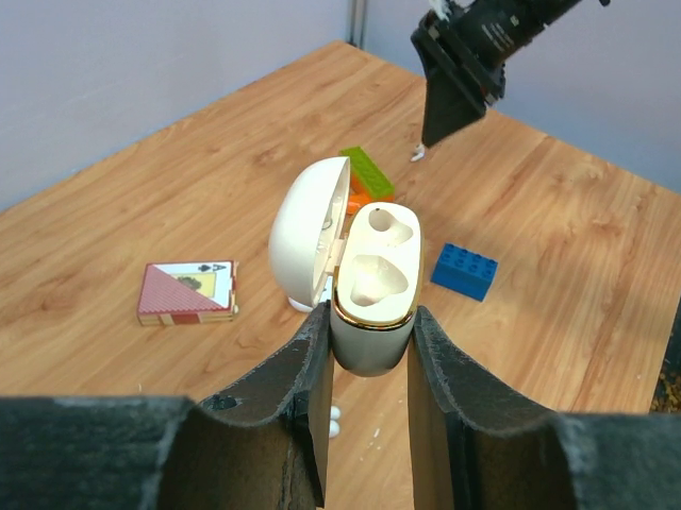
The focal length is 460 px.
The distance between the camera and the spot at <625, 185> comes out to 67.1 cm.
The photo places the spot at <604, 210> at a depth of 63.0 cm.
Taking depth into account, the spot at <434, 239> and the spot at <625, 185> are 34.4 cm apart.
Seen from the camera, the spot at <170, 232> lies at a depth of 55.6 cm.
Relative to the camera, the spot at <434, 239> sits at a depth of 57.3 cm.
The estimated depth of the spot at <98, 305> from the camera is 48.6 cm.
